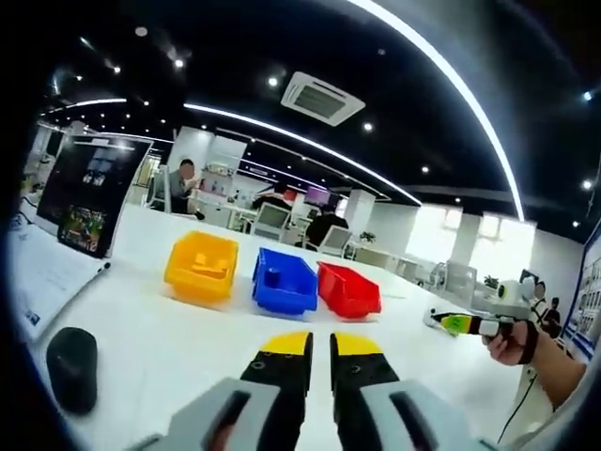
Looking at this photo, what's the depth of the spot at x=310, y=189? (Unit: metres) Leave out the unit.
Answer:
3.52
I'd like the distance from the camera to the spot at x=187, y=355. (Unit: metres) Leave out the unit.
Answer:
0.16
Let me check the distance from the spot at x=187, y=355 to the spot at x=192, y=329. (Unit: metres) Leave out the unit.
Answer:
0.05
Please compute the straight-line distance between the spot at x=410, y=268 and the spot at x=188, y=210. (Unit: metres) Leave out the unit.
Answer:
4.77
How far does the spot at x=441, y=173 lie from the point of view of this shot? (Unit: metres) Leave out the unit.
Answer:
3.31
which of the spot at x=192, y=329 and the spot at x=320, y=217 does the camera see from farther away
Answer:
spot at x=320, y=217
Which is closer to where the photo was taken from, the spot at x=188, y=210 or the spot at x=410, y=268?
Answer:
spot at x=188, y=210
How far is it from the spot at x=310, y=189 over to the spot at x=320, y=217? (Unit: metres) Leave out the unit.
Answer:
1.08
